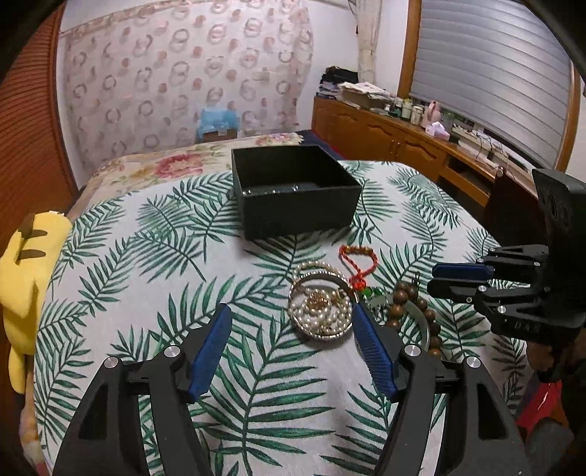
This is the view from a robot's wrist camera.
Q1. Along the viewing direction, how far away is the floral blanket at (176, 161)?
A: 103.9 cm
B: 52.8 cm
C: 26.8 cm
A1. A

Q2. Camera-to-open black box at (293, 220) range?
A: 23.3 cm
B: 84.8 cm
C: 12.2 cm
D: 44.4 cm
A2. A

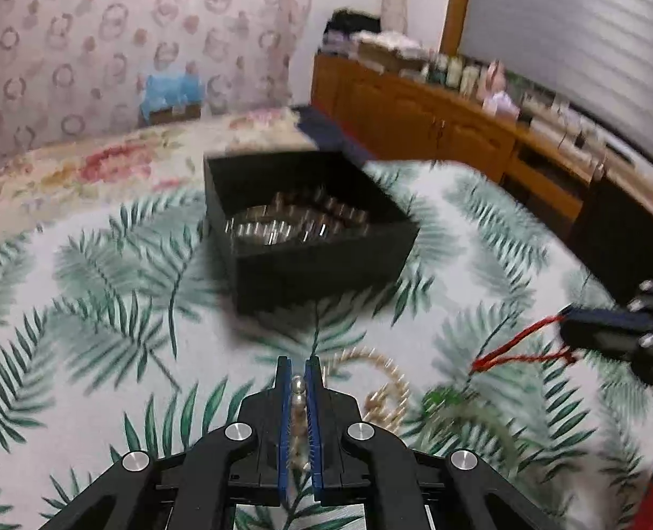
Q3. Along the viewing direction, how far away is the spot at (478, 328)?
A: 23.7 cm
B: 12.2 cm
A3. A

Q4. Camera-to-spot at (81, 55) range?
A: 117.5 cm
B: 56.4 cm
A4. A

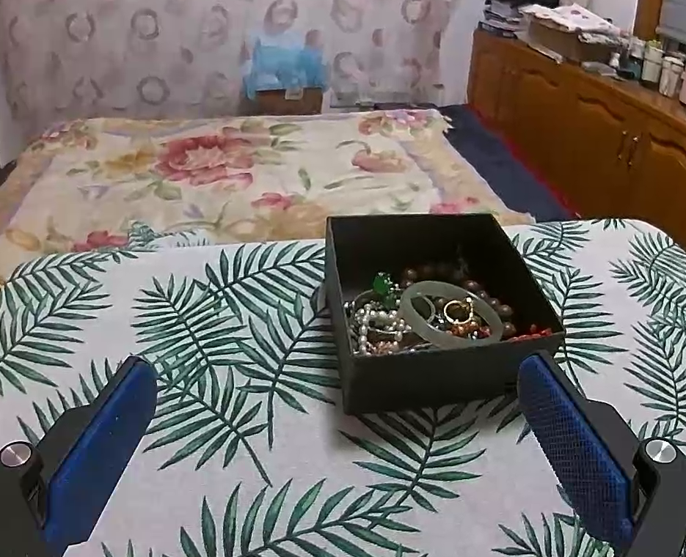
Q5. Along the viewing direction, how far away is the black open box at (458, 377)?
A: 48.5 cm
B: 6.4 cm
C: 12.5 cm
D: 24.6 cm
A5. D

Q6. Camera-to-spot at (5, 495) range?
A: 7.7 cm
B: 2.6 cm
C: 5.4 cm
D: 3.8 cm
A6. C

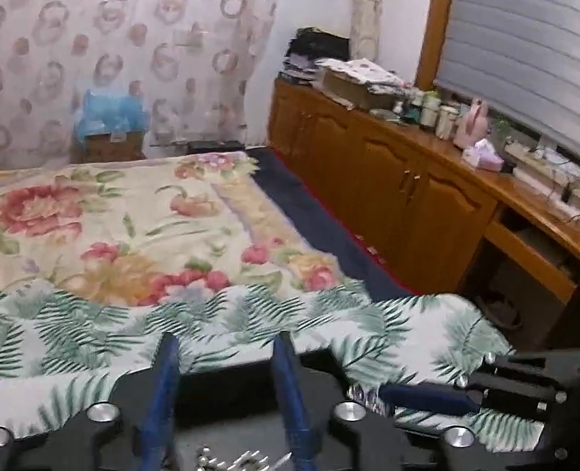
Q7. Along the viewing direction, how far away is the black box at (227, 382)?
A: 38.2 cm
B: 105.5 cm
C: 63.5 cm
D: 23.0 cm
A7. D

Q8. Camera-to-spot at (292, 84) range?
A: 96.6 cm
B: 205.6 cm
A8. B

